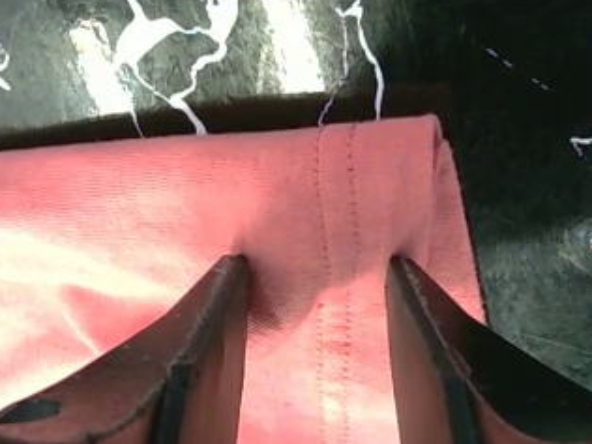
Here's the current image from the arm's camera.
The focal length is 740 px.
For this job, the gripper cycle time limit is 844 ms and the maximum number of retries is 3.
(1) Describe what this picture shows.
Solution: Two dark gripper fingers reach over a folded pinkish-red cloth with stitched lines, lying on a dark surface with white veins.
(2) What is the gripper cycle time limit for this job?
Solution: 844 ms
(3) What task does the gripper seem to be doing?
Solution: It seems to be handling or folding a piece of cloth.
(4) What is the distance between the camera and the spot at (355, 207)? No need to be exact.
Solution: Estimated at 140 mm.
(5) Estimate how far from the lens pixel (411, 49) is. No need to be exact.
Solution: The depth is 128 mm.
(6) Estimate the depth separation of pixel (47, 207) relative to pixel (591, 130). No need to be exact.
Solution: By about 37 mm.
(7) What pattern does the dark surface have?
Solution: White marble-like veins
